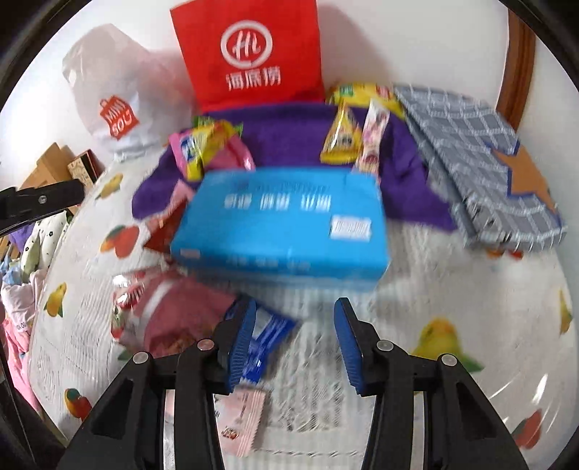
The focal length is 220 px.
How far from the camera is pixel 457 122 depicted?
10.55 inches

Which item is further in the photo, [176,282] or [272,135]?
[272,135]

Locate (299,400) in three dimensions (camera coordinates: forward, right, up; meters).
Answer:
(0.130, 0.004, -0.109)

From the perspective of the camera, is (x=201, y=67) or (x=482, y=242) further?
(x=201, y=67)

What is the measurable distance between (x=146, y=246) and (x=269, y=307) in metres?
0.11

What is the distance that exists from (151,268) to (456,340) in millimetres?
296

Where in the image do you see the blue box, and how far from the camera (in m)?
(282, 231), 0.143 m

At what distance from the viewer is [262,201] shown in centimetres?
15.6

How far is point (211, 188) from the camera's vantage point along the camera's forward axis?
0.564ft

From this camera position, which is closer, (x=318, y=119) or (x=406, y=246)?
(x=406, y=246)

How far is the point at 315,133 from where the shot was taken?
303 millimetres

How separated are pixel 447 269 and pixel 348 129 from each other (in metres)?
0.20

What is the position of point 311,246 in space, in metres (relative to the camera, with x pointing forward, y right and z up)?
(0.136, 0.010, 0.000)

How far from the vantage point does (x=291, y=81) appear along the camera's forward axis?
284 mm

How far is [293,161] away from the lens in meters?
0.27

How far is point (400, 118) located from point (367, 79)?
0.473 ft

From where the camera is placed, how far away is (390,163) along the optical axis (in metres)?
0.24

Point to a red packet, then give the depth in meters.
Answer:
(163, 225), 0.155 meters

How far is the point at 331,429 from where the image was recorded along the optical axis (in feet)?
0.37
